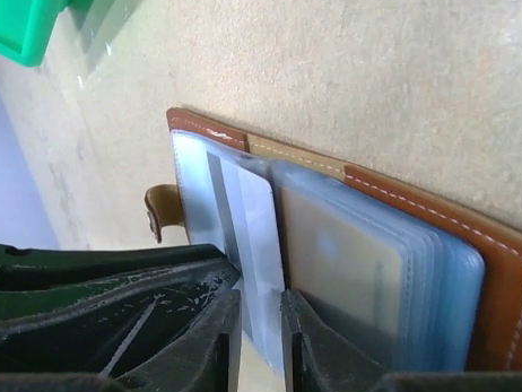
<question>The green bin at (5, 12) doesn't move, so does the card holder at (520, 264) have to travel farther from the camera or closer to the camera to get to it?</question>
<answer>Farther</answer>
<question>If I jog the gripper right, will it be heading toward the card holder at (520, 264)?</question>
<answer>Yes</answer>
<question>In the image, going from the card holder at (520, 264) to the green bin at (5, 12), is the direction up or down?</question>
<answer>Up</answer>
